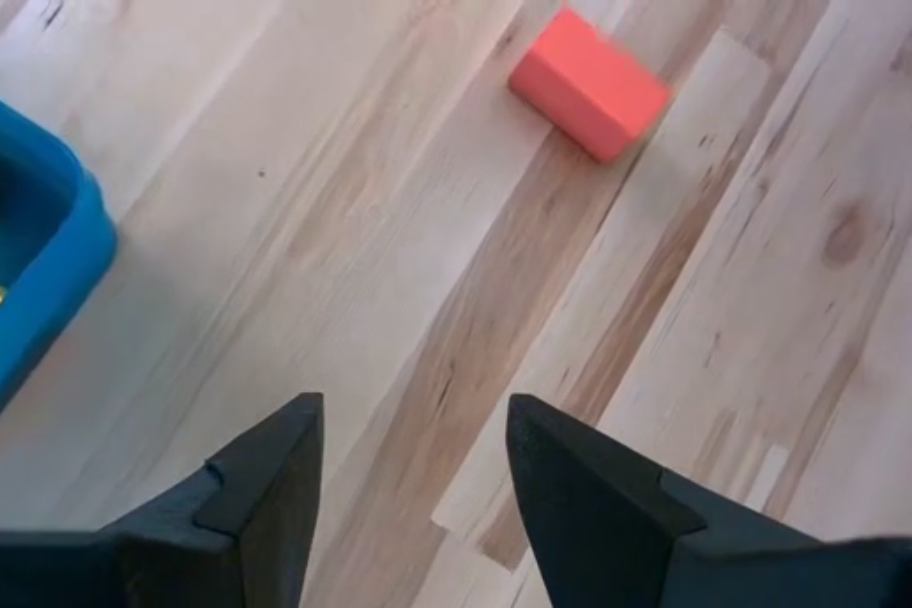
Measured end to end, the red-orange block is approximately 5.9 cm.
